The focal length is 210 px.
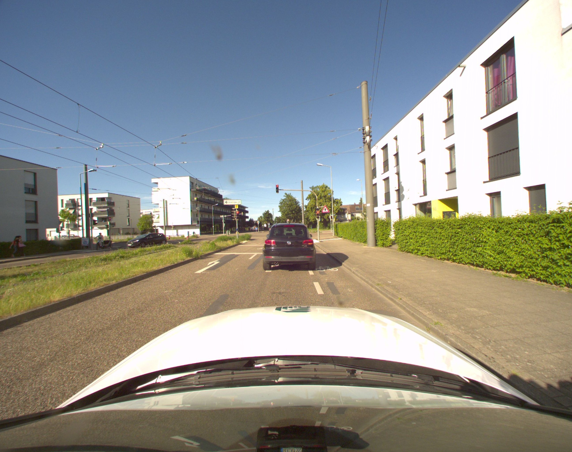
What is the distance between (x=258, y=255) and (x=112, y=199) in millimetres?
72363

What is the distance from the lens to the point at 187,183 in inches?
2315

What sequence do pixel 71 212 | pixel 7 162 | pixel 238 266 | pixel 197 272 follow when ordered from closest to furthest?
pixel 197 272
pixel 238 266
pixel 7 162
pixel 71 212

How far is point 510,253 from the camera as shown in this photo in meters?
5.14

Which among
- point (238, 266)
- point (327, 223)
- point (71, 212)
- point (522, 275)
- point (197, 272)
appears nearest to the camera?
point (522, 275)

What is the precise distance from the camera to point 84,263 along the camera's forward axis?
10.2 metres

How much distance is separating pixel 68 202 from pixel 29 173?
5321 centimetres

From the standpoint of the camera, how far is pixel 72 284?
593 centimetres

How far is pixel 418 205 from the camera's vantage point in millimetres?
15173

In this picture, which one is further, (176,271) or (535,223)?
(176,271)

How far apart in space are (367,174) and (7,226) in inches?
1245

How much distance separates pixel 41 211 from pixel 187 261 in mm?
25674

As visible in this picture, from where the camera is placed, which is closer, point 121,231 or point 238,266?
point 238,266

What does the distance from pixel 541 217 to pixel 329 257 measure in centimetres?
718

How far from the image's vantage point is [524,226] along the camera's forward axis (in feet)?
15.8

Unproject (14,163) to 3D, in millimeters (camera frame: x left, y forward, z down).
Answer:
(26362, 20516, -5803)

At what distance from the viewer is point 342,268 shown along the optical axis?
7.62 m

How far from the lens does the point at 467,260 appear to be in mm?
6457

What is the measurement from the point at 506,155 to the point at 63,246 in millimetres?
34280

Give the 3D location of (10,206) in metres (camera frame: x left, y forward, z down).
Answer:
(26.24, 20.11, -1.71)

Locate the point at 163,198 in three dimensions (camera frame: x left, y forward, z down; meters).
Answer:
(35.03, 59.18, -7.19)

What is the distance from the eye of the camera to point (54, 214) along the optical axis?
23859 millimetres

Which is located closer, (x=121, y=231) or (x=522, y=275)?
(x=522, y=275)
